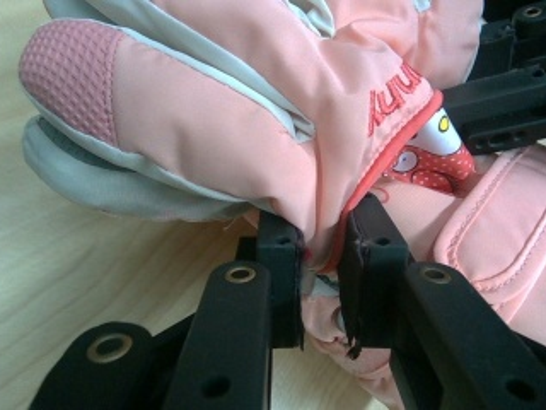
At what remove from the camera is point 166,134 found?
74 mm

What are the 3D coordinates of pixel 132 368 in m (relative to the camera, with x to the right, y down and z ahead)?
(-0.020, 0.023, 0.053)

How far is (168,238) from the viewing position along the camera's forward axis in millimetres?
164

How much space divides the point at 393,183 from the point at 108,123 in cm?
6.7

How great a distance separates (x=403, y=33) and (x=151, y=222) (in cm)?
12.3

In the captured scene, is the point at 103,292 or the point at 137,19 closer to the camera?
the point at 137,19

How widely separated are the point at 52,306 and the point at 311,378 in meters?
0.111

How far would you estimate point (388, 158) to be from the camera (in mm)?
84

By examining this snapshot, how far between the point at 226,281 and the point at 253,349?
1.7 cm

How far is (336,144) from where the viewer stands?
0.266 ft

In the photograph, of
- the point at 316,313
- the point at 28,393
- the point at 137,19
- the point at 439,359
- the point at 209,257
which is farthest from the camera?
the point at 209,257

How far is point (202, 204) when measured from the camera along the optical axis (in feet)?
0.289

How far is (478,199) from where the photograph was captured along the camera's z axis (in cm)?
8.6

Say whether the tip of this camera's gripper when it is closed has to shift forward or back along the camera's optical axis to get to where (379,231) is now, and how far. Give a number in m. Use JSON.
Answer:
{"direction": "back", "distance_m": 0.036}

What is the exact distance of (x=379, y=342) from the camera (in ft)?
0.261

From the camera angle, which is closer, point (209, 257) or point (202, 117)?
point (202, 117)

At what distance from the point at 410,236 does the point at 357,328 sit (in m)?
0.026

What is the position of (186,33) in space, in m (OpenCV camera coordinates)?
(-0.017, -0.034, 0.073)

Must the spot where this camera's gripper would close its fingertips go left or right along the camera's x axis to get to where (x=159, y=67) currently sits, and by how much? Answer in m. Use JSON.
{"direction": "left", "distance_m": 0.034}

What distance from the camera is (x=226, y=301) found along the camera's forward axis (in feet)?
0.207

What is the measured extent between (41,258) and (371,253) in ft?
0.427

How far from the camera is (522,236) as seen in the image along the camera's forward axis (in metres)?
0.085

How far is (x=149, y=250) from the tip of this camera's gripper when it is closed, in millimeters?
81

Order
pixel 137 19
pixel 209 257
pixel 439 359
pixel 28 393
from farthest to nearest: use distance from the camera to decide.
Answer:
pixel 209 257 > pixel 28 393 > pixel 137 19 > pixel 439 359

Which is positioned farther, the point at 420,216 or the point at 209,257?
the point at 209,257

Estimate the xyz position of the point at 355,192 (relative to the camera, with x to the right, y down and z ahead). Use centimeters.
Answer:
(1.9, -0.3, 8.6)

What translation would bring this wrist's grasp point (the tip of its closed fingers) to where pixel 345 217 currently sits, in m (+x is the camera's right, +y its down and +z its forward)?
(0.005, -0.005, -0.026)
